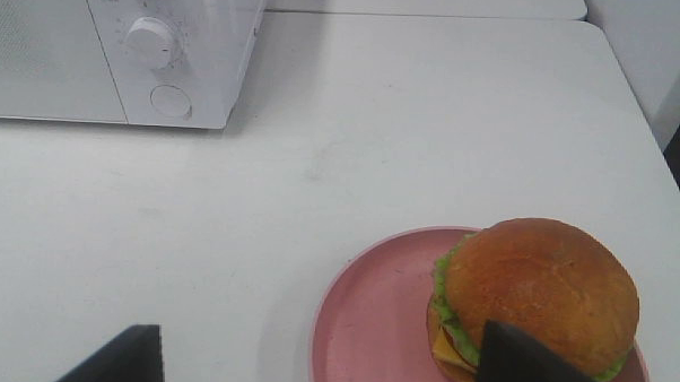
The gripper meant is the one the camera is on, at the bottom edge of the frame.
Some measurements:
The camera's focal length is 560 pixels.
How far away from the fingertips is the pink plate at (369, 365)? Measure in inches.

About 10.8 in

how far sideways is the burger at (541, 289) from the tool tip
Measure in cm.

12.1 cm right

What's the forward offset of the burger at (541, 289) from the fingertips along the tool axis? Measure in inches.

About 6.4 in

